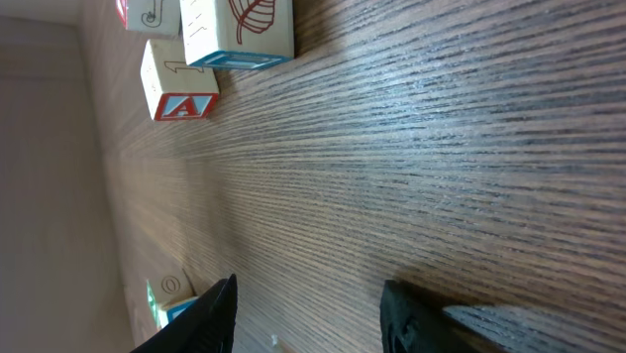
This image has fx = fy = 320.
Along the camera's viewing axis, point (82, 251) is 65.7 cm out.
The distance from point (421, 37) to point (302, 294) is 10.6 cm.
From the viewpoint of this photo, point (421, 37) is 7.5 cm away.
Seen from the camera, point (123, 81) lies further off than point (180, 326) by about 29.4 cm.
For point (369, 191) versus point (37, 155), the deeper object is point (37, 155).
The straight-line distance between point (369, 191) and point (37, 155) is 76.1 cm.
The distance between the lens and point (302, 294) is 13.4 cm.
